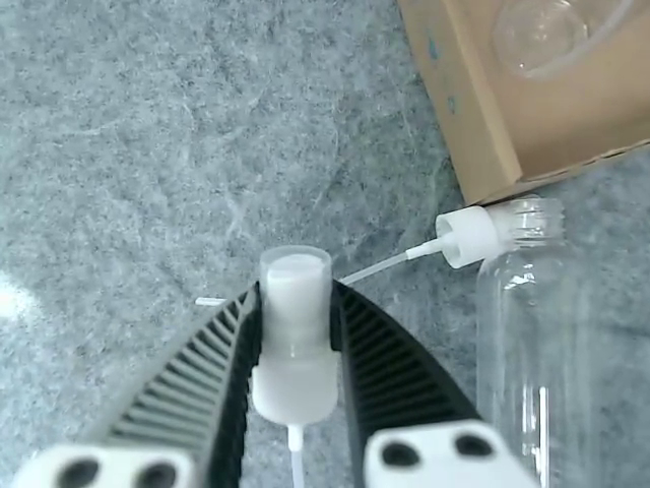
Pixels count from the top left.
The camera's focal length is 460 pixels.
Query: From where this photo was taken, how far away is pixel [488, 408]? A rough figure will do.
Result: 18 centimeters.
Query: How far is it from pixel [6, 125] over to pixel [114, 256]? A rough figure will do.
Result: My estimate is 8 centimeters.
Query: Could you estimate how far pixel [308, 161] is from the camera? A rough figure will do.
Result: It's 20 centimeters away.
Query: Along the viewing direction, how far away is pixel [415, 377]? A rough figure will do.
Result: It's roughly 9 centimeters from the lens.
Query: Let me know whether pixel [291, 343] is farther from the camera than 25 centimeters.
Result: No.
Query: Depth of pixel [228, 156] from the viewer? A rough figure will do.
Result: Pixel [228, 156] sits about 20 centimeters away.
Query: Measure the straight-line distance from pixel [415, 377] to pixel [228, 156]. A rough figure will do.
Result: Around 14 centimeters.
